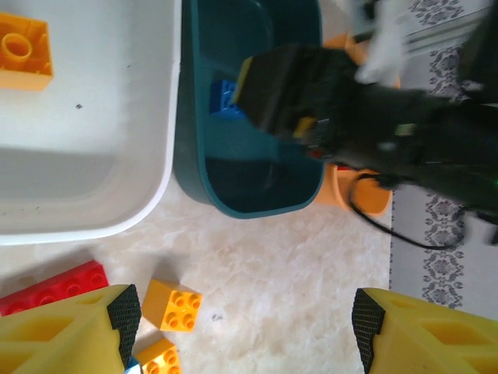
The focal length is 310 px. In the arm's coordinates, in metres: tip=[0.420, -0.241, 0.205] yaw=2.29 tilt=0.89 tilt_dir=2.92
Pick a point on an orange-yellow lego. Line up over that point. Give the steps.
Orange-yellow lego: pixel (23, 47)
Spot straight below the gripper: (69, 238)
Gap right in the picture: about -0.037 m
Gap up in the picture: about 0.115 m
Picture right, in the arm's axes = (cos(yaw), sin(yaw)) = (cos(2.29), sin(2.29)) = (-0.659, 0.752)
Picture up, in the arm's axes = (-sin(yaw), cos(yaw)) = (-0.752, -0.659)
Move = gap right * picture right + gap up * picture up = -0.037 * (-0.659, 0.752) + 0.115 * (-0.752, -0.659) = (-0.062, -0.104) m
New position = tip + move = (0.420, -0.241) + (-0.062, -0.104) = (0.358, -0.345) m
Distance to move = sqrt((-0.062)^2 + (-0.104)^2) = 0.121 m
Lined up already (within 0.02 m)? 0.121 >= 0.02, so no
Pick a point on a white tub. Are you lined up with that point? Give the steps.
White tub: pixel (94, 156)
Spot straight below the gripper: (69, 238)
Gap right in the picture: about 0.015 m
Gap up in the picture: about 0.061 m
Picture right, in the arm's axes = (cos(yaw), sin(yaw)) = (cos(2.29), sin(2.29)) = (-0.659, 0.752)
Picture up, in the arm's axes = (-sin(yaw), cos(yaw)) = (-0.752, -0.659)
Move = gap right * picture right + gap up * picture up = 0.015 * (-0.659, 0.752) + 0.061 * (-0.752, -0.659) = (-0.056, -0.029) m
New position = tip + move = (0.420, -0.241) + (-0.056, -0.029) = (0.364, -0.270) m
Distance to move = sqrt((-0.056)^2 + (-0.029)^2) = 0.063 m
Lined up (within 0.02 m)? 0.063 >= 0.02, so no
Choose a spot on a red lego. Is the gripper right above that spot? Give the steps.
Red lego: pixel (54, 284)
Spot straight below the gripper: (69, 238)
Gap right in the picture: about -0.014 m
Gap up in the picture: about -0.029 m
Picture right, in the arm's axes = (cos(yaw), sin(yaw)) = (cos(2.29), sin(2.29)) = (-0.659, 0.752)
Picture up, in the arm's axes = (-sin(yaw), cos(yaw)) = (-0.752, -0.659)
Move = gap right * picture right + gap up * picture up = -0.014 * (-0.659, 0.752) + (-0.029) * (-0.752, -0.659) = (0.031, 0.009) m
New position = tip + move = (0.420, -0.241) + (0.031, 0.009) = (0.451, -0.232) m
Distance to move = sqrt(0.031^2 + 0.009^2) = 0.032 m
Lined up (within 0.02 m)? 0.032 >= 0.02, so no
